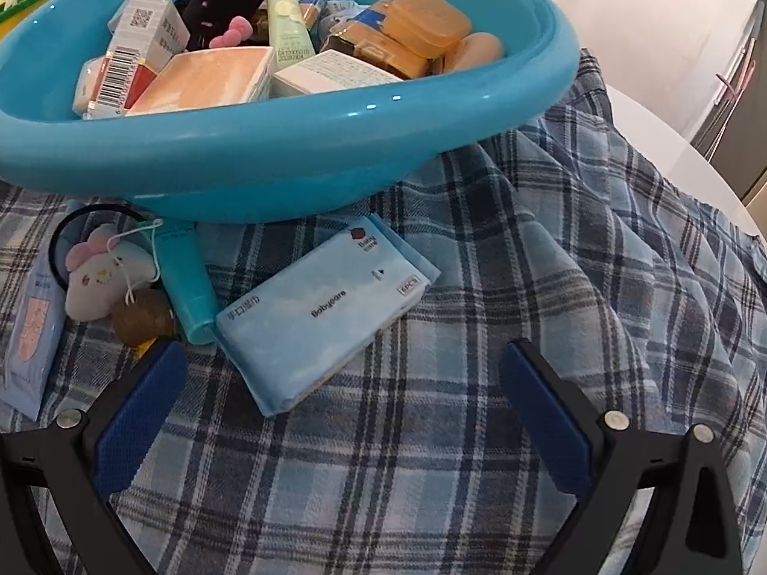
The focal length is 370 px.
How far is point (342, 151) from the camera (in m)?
0.074
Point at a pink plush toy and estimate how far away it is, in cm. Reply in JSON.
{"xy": [239, 29], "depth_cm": 22.2}
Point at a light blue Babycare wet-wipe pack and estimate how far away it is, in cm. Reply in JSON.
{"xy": [303, 323], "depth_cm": 12.7}
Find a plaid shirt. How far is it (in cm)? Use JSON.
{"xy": [403, 489], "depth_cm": 11.0}
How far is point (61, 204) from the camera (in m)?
0.180
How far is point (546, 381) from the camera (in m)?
0.079
